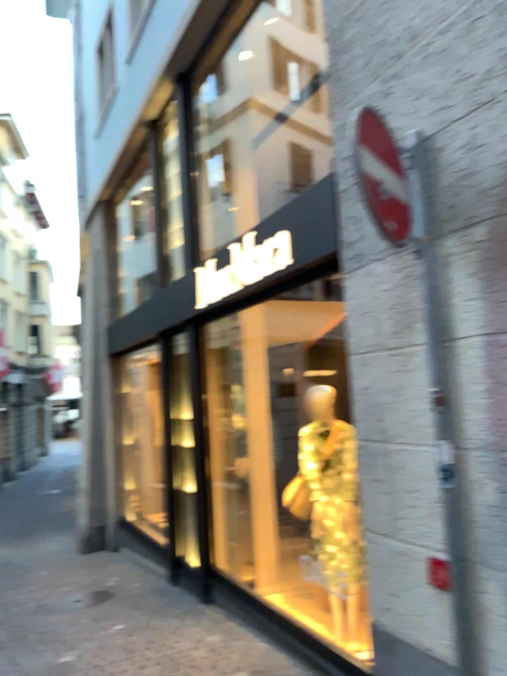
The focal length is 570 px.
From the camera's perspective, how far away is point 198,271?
4.88 m

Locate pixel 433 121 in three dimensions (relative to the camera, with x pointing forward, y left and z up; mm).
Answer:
(2371, -754, 873)

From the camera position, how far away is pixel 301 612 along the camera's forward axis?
13.6 ft

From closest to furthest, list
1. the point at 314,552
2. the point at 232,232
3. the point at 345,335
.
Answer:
the point at 345,335 → the point at 314,552 → the point at 232,232

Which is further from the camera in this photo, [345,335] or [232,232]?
[232,232]

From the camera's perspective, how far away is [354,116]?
112 inches

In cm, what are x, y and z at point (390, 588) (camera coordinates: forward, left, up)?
(265, -65, -121)

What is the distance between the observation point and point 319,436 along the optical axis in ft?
14.6

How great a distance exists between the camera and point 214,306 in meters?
4.53

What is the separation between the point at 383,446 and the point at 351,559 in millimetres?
672

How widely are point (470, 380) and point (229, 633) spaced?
9.92ft

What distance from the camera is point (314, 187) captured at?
10.4ft

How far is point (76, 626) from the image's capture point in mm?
4617

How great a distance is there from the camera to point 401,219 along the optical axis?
2324 millimetres

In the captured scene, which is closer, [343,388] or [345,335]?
[345,335]

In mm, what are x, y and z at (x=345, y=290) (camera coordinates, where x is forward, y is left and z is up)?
(2953, -486, 209)

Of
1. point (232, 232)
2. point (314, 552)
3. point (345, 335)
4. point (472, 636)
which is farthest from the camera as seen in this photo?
point (232, 232)

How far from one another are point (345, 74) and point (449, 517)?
2198 mm

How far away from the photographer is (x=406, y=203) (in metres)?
2.47

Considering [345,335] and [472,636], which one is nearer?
[472,636]

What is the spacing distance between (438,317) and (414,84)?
40.4 inches

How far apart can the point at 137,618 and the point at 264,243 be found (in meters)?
3.22

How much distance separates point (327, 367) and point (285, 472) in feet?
3.30
